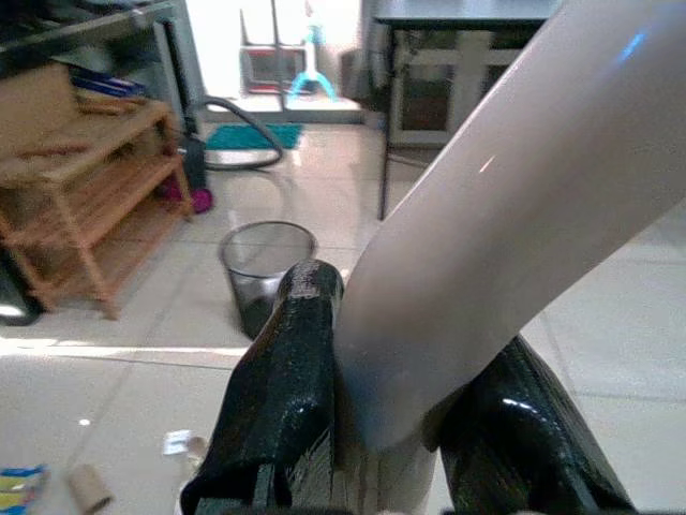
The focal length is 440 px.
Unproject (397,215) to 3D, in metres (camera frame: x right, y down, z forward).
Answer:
(0.008, -0.006, 0.065)

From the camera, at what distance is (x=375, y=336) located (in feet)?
0.200

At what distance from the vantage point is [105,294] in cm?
117.1

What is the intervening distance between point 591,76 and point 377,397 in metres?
0.059

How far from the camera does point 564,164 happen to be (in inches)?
2.82

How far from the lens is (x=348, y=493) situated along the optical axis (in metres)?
0.074

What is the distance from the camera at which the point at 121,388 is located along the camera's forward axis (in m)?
1.043

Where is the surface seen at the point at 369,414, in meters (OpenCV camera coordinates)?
(0.004, 0.023, 0.063)

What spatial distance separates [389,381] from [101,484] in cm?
105.7

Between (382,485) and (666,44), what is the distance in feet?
0.267

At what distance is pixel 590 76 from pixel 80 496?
3.534 feet

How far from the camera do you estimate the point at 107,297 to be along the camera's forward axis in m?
1.182

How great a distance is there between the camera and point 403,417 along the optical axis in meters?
0.065

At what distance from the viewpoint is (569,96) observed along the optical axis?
0.069m

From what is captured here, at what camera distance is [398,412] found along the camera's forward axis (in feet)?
0.210

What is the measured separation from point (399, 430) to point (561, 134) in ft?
0.176

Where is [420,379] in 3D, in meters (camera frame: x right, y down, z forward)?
(0.011, 0.017, 0.061)
